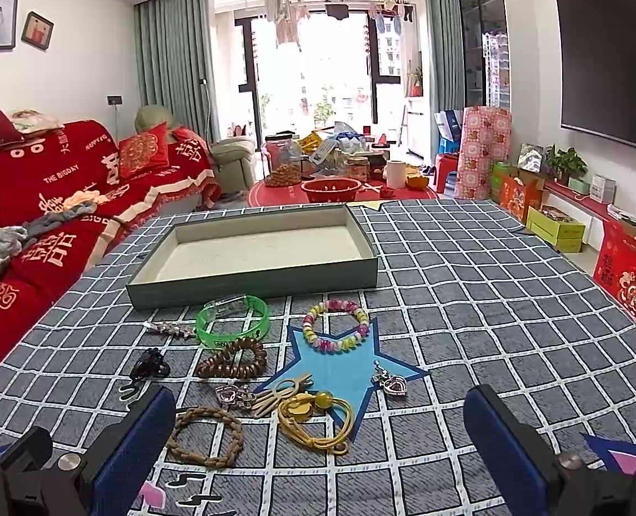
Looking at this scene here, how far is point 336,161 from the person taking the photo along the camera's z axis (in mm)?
1420

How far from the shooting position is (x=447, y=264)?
1.363ft

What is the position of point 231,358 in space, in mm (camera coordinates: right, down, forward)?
(-76, 87, 285)

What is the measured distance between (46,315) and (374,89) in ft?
16.09

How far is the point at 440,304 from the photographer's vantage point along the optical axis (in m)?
0.34

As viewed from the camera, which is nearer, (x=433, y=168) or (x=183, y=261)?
(x=183, y=261)

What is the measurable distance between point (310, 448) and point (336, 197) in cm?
82.3

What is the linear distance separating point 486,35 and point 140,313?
3403mm

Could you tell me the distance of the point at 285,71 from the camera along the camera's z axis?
4.21m

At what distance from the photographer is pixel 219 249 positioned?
1.632ft

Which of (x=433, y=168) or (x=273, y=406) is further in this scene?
(x=433, y=168)

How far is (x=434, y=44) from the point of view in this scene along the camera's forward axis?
2.89m

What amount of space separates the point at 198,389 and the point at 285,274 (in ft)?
0.51

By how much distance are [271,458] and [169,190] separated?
6.038 ft

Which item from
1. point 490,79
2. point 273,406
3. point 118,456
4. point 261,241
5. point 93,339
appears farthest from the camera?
point 490,79

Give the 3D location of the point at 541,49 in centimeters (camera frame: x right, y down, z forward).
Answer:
(178.7, -175.1, 194.1)

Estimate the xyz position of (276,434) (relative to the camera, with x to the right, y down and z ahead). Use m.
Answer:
(-0.028, 0.119, 0.209)

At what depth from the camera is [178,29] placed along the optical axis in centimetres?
276.7

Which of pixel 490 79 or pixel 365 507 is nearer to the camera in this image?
pixel 365 507

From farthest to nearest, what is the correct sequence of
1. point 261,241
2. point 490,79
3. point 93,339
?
point 490,79
point 261,241
point 93,339

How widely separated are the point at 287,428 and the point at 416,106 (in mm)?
4609

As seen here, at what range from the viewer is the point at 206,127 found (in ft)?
10.72

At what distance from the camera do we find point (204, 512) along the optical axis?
151 millimetres
